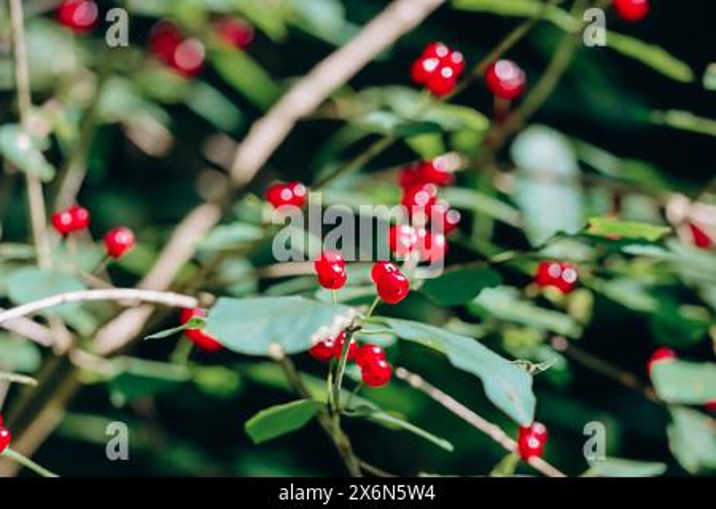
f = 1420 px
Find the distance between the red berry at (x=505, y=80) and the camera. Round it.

around 0.39 metres

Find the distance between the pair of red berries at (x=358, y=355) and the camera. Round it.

around 0.32 metres

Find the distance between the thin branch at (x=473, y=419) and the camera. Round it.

around 0.32 metres

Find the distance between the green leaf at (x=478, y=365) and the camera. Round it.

around 0.27 metres

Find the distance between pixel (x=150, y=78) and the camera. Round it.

around 0.50 metres

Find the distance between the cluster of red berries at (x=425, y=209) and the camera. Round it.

around 0.36 metres

